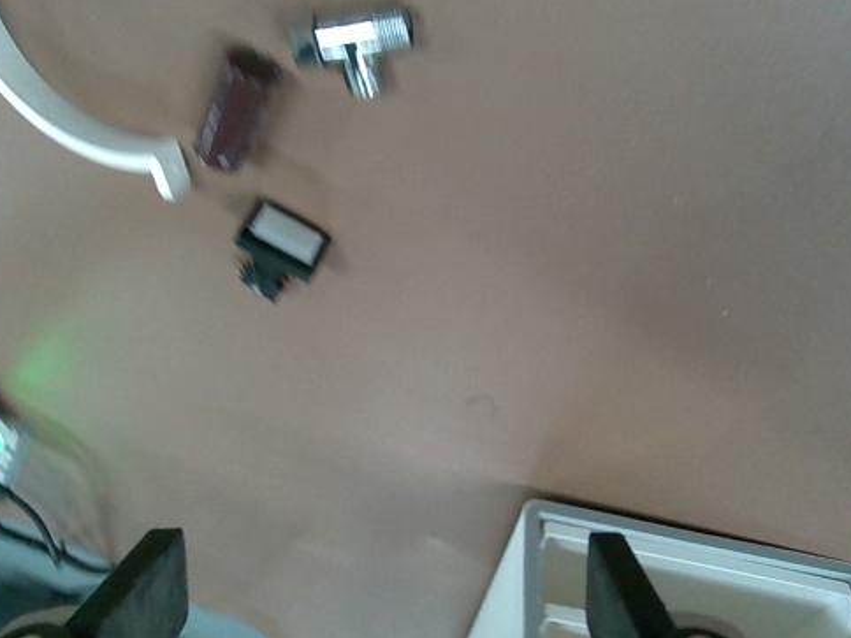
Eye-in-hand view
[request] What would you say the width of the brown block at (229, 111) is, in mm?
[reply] approx. 26 millimetres
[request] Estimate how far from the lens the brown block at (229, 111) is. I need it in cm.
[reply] approx. 34.8 centimetres
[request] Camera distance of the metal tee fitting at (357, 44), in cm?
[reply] approx. 32.1 centimetres
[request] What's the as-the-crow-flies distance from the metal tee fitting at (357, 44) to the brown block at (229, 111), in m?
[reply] approx. 0.077 metres
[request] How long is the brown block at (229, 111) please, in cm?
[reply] approx. 6.5 centimetres
